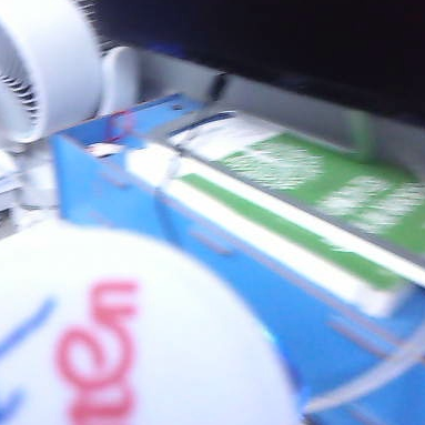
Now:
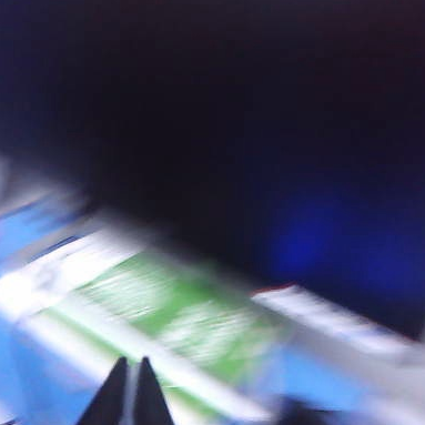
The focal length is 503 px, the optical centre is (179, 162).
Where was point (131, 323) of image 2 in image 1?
[280, 190]
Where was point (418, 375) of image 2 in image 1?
out of view
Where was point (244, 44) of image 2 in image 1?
out of view
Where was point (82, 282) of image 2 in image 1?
[225, 156]
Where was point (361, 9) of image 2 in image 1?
out of view
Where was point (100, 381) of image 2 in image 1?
[243, 247]
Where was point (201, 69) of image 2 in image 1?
out of view
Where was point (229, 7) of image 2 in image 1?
out of view
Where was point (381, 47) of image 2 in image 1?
out of view
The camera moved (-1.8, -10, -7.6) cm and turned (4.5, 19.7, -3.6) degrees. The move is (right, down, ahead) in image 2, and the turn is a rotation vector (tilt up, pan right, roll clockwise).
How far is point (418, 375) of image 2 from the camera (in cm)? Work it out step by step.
Match in image 1: out of view, so can't triangulate
Depth by eye ≈ 51.3 cm
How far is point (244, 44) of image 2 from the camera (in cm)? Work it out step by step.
Match in image 1: out of view, so can't triangulate
Depth by eye ≈ 41.5 cm
